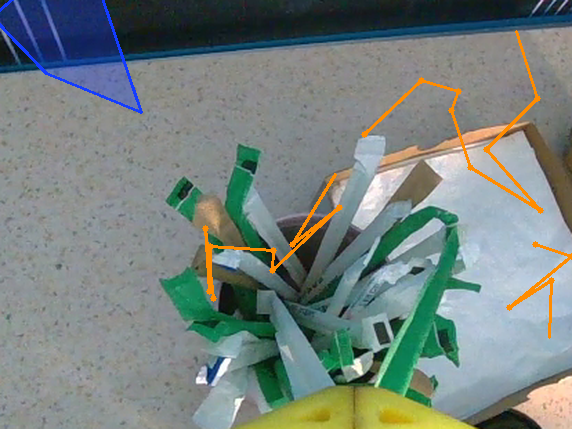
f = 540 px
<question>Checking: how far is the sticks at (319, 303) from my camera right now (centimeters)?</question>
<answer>25.5 cm.</answer>
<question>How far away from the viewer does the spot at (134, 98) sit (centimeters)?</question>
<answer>48.8 cm.</answer>
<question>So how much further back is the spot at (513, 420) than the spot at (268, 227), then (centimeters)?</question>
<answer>14.6 cm.</answer>
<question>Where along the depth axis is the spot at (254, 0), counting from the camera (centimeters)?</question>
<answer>48.8 cm.</answer>
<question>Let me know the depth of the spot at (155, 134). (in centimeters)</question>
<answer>47.9 cm.</answer>
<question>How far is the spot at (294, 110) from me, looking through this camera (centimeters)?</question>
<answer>50.6 cm.</answer>
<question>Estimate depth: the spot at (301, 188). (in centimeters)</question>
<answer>48.0 cm.</answer>
